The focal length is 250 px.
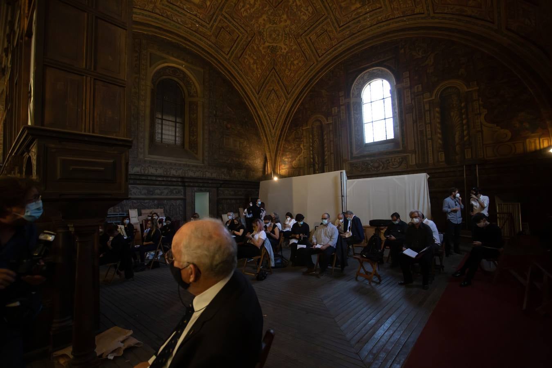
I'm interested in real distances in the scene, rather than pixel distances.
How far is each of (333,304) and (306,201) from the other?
700 cm

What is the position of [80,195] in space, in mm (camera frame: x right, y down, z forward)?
(-1767, 102, 2275)

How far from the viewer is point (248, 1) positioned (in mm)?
10648

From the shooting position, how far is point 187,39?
11.2 m

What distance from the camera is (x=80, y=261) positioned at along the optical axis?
7.84 ft

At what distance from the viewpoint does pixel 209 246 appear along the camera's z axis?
117cm

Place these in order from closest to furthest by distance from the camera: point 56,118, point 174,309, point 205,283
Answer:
1. point 205,283
2. point 56,118
3. point 174,309

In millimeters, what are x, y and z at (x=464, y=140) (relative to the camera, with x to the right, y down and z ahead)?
(6674, -1529, 8930)

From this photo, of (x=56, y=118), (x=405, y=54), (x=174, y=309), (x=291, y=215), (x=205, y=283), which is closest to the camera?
(x=205, y=283)

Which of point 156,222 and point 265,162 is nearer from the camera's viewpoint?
point 156,222

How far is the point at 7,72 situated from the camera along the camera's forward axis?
6.11m

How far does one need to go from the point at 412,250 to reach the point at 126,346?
490 cm

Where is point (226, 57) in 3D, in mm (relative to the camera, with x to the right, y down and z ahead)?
(-2410, -6189, 12320)

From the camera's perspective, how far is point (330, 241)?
5789 millimetres

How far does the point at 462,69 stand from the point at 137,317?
38.9ft

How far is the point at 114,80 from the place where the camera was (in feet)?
8.89

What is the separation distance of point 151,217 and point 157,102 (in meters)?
5.12

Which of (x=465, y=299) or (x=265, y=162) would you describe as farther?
(x=265, y=162)

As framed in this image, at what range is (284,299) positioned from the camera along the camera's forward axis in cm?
427

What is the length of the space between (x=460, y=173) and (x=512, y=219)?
2.03 meters

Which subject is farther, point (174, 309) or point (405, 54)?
point (405, 54)

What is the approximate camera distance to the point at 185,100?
11.6m

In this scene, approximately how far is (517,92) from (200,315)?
11180mm
